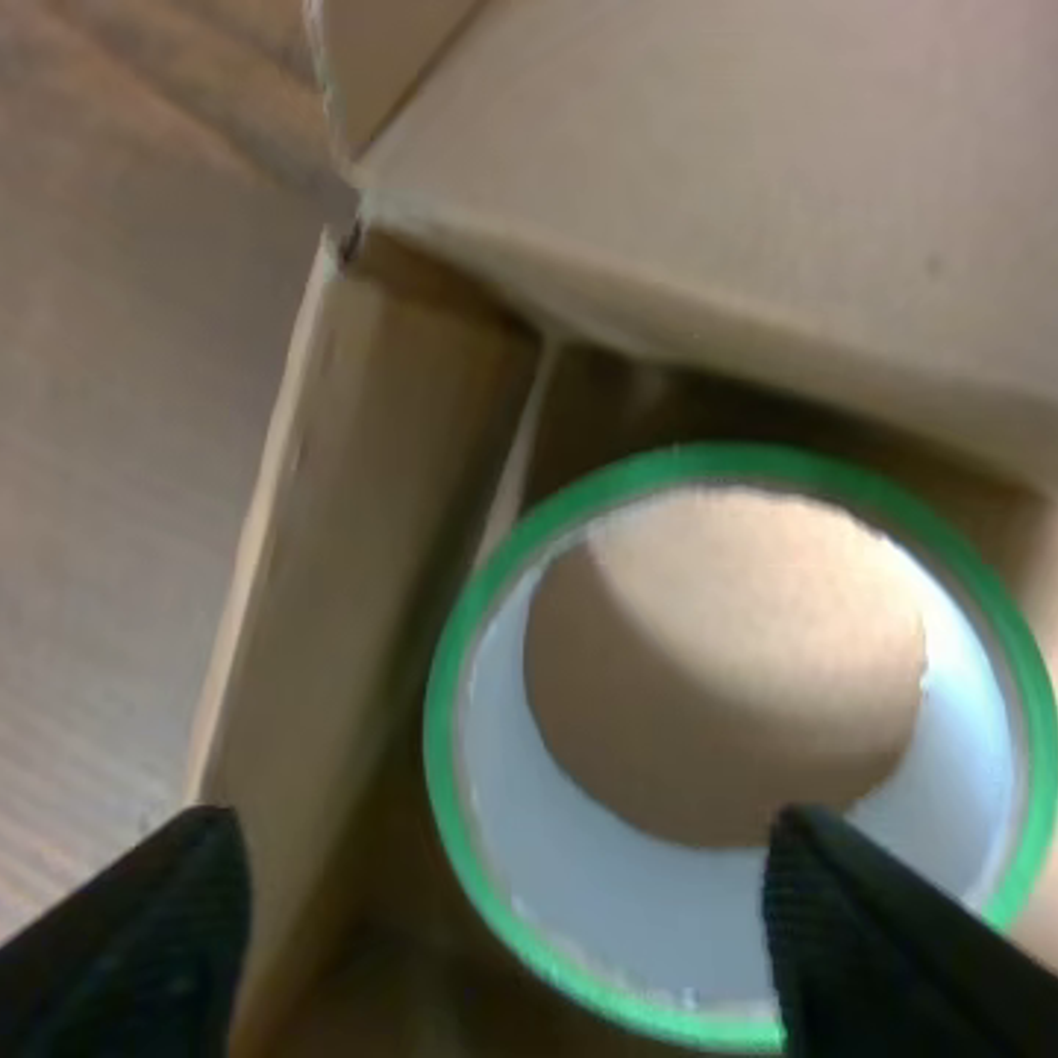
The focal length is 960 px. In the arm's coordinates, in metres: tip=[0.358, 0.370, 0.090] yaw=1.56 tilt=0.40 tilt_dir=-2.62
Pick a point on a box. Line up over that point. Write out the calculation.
Box: pixel (1012, 248)
Where the gripper would land: (606, 659)
Error right in the image ≈ 0.046 m
Error up in the image ≈ 0.062 m
Image right, in the arm's axes = (cos(yaw), sin(yaw)) = (cos(1.56), sin(1.56)) = (0.011, 1.000)
Image up, in the arm's axes = (-sin(yaw), cos(yaw)) = (-1.000, 0.011)
Move = error right × image right + error up × image up = 0.046 × (0.011, 1.000) + 0.062 × (-1.000, 0.011) = (-0.061, 0.047) m
Target = tip + move = (0.358, 0.370) + (-0.061, 0.047) = (0.297, 0.417) m
Length of the move = √((-0.061)² + 0.047²) = 0.077 m
Lined up to begin with (within 0.02 m)? 0.077 ≥ 0.02, so no
